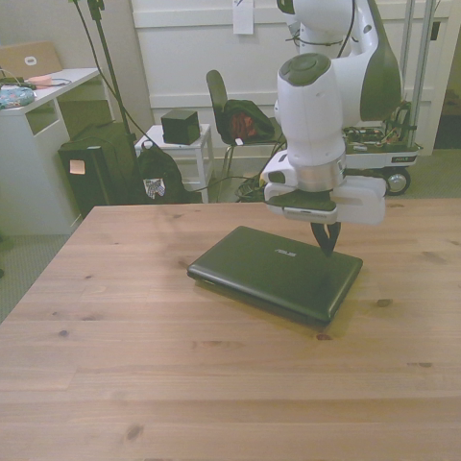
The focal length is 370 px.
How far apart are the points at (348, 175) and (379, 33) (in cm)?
22.2
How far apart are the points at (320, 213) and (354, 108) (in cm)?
17.1
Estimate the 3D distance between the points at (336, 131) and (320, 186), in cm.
8.4
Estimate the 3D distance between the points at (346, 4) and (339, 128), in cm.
25.5
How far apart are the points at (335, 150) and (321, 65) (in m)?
0.114
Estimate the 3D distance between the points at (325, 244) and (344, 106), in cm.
24.2
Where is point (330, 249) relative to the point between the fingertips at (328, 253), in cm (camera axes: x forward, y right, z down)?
-2.5, -0.1, -0.8
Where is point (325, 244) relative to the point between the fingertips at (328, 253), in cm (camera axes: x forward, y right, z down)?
-2.5, -1.1, -1.7
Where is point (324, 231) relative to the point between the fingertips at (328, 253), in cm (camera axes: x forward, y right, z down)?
-4.0, -1.6, -4.0
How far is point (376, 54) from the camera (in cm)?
53.0
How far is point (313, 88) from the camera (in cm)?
46.3
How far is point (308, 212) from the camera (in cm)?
62.5
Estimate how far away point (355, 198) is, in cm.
57.0
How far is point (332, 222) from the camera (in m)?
0.628
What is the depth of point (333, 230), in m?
0.638
